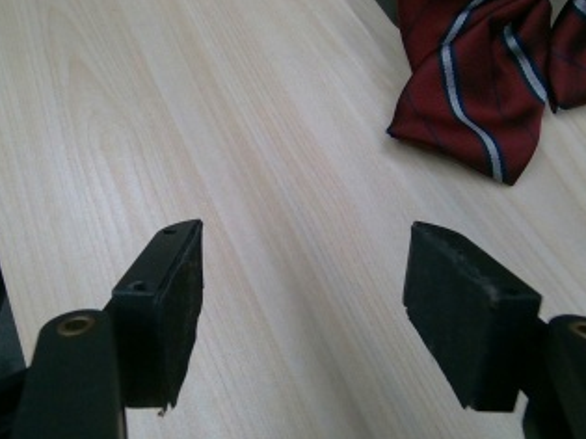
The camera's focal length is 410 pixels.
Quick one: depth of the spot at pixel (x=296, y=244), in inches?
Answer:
7.3 in
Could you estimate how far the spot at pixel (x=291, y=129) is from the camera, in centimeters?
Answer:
20.0 cm
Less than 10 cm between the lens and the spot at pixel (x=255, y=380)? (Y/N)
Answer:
N
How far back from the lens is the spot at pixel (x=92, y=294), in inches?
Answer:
7.1 in
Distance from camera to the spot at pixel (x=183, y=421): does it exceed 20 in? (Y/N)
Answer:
N
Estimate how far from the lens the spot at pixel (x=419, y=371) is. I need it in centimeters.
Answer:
16.8 cm
